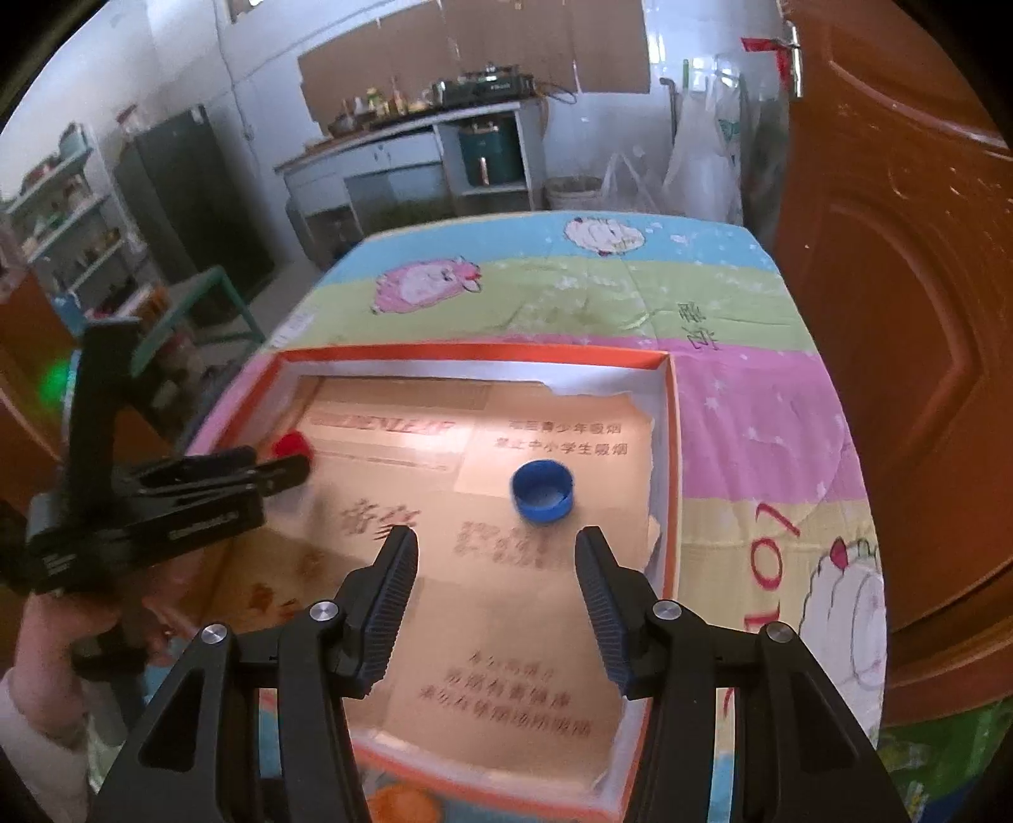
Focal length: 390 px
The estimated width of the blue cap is 29 millimetres.
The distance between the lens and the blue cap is 187 millimetres.
